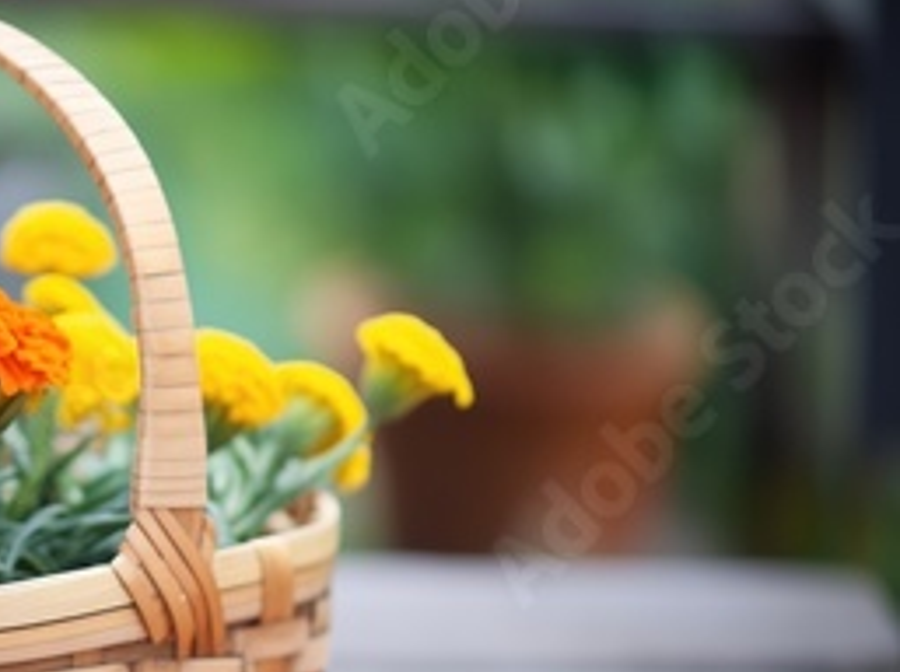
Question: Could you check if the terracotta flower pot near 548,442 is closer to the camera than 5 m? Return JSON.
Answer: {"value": true}

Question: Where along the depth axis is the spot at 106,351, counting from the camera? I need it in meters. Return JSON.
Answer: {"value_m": 1.15}

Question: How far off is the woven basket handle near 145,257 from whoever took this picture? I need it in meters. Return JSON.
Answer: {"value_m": 1.06}

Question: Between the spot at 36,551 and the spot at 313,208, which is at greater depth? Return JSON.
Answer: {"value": "spot at 313,208"}

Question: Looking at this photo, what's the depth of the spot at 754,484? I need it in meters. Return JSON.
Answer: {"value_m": 2.33}

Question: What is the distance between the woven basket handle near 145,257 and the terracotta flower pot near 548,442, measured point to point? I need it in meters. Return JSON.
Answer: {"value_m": 1.20}

